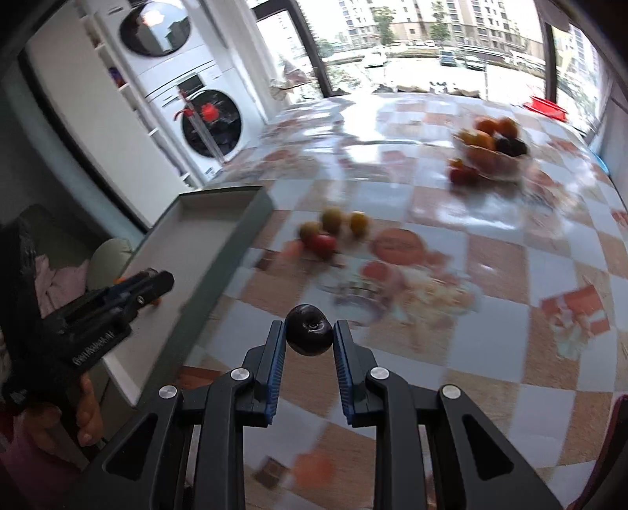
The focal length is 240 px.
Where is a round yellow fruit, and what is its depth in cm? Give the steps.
Position in the image: (358, 224)
Endpoints: (359, 211), (359, 237)
Apparent span = 237 - 211 = 26 px
Real span ≈ 2.6 cm
Distance = focal length × real span / apparent span = 240 × 2.6 / 26 = 24.0 cm
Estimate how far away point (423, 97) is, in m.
0.394
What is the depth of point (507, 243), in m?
0.169
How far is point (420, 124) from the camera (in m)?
0.330
